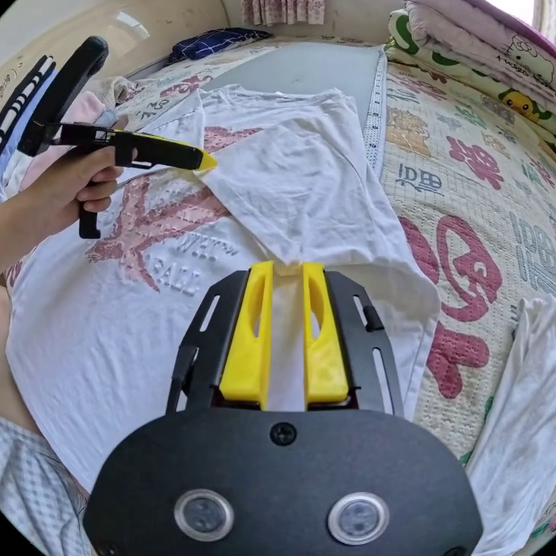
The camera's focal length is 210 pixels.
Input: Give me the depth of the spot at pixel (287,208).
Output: around 21.7 centimetres
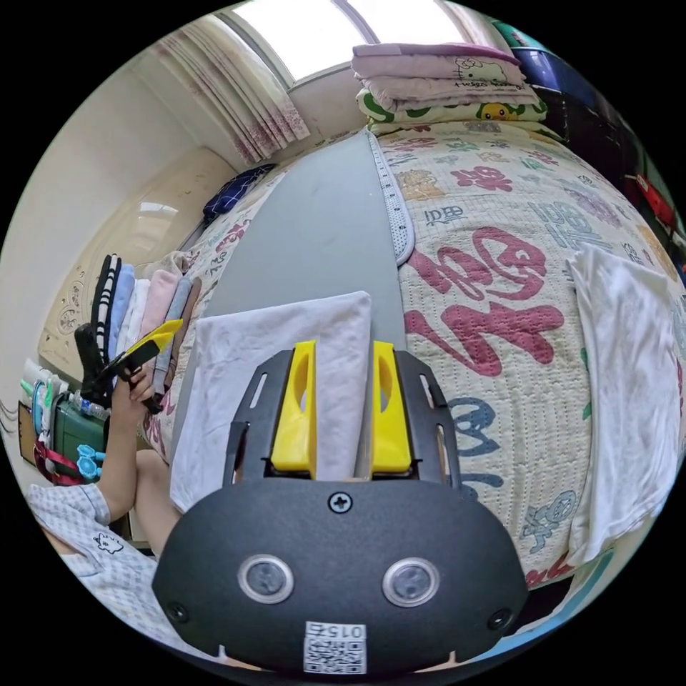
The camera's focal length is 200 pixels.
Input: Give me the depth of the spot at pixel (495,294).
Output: around 19.9 centimetres
